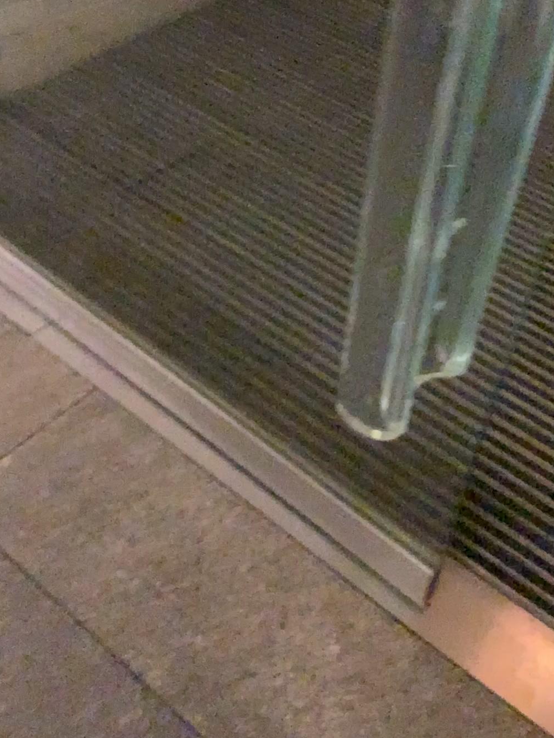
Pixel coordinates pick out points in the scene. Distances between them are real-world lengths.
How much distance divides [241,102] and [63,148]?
1.57 ft

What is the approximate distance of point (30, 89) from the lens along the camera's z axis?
2.26 meters

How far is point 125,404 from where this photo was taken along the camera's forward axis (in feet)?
5.21

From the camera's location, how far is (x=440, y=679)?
4.21ft

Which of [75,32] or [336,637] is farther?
[75,32]

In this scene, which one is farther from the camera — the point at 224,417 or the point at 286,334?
the point at 286,334

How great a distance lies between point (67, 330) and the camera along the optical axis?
1695 millimetres

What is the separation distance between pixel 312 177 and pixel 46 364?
0.79 m

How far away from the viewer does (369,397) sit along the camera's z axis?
164 centimetres

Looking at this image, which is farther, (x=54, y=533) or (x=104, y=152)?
(x=104, y=152)

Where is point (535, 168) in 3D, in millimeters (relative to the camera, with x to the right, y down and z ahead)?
(642, -495, 2155)

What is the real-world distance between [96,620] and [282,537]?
1.00ft

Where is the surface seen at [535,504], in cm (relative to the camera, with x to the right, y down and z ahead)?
(43, 22, 149)

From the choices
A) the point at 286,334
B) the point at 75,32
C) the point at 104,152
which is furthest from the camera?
the point at 75,32

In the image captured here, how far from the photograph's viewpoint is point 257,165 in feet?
6.84

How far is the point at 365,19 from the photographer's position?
2.60 meters

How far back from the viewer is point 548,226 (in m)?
2.00

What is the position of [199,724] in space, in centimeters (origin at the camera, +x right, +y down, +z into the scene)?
(-10, 47, 123)

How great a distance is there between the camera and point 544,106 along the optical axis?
2352 millimetres

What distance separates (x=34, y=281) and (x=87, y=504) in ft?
1.71

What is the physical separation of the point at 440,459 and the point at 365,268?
19.6 inches

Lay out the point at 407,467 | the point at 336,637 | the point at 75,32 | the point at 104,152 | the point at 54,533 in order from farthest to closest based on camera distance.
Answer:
the point at 75,32, the point at 104,152, the point at 407,467, the point at 54,533, the point at 336,637

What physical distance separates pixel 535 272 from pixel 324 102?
0.76 metres
